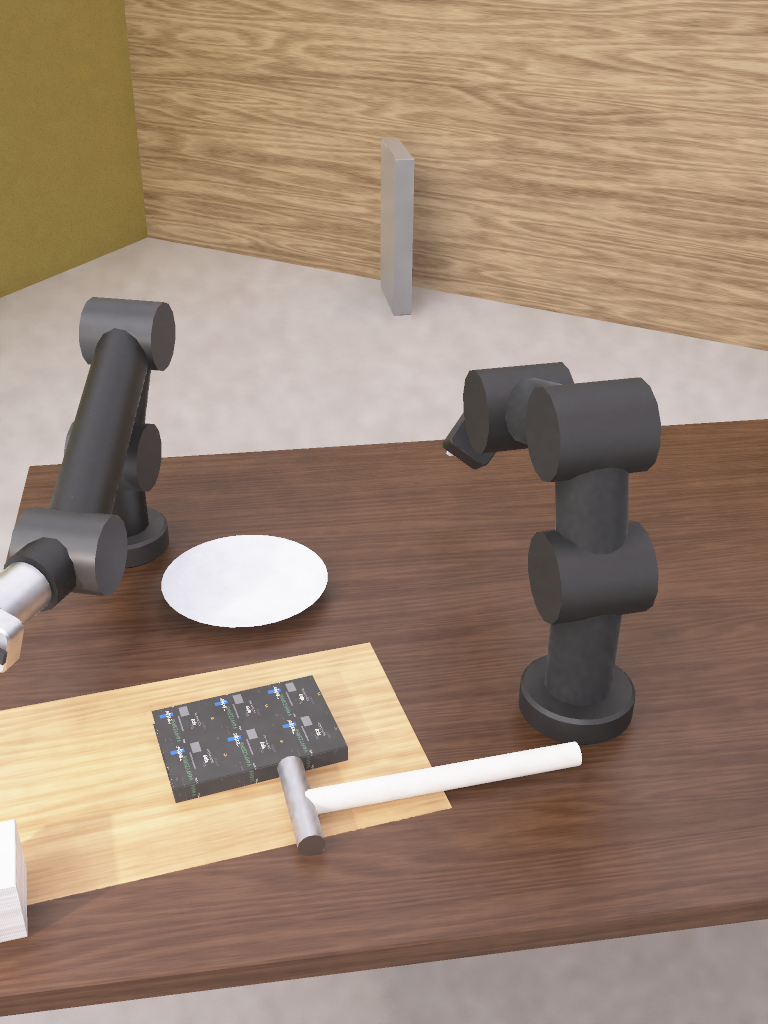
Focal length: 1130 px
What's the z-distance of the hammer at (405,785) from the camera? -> 3.7 feet.
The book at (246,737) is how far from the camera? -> 3.9 feet.
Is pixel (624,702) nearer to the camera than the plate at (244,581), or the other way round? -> Pixel (624,702).
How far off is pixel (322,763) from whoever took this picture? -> 3.8 feet.
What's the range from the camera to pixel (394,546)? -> 5.0 feet.
